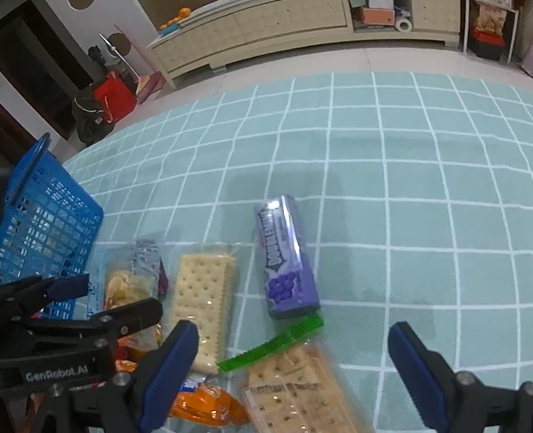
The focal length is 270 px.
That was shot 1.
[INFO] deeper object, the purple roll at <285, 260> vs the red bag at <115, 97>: the red bag
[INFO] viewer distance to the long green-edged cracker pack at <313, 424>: 0.105 meters
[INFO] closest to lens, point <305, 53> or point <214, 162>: point <214, 162>
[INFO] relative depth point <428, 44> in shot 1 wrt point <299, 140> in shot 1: 0.748 meters
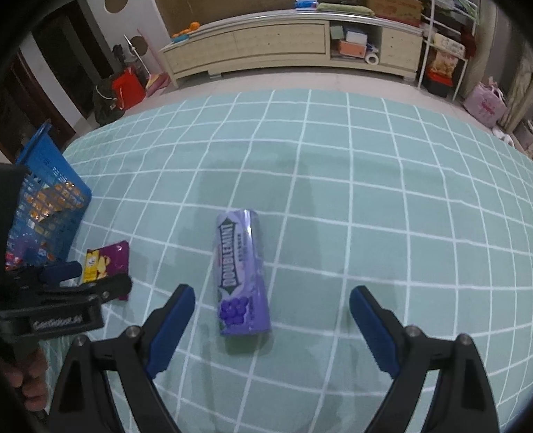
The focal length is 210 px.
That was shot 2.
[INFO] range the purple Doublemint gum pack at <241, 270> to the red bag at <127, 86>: 1.977 meters
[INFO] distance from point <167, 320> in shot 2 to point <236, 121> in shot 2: 0.215 meters
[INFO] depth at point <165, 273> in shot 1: 0.205 meters
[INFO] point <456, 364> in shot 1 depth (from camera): 0.101 meters
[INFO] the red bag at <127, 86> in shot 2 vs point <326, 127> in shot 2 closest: point <326, 127> in shot 2
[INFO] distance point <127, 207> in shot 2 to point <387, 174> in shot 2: 0.262 meters
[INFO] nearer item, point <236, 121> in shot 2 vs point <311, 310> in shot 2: point <311, 310> in shot 2
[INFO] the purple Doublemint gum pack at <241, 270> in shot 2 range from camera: 0.125 meters
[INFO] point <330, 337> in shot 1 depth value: 0.137 meters
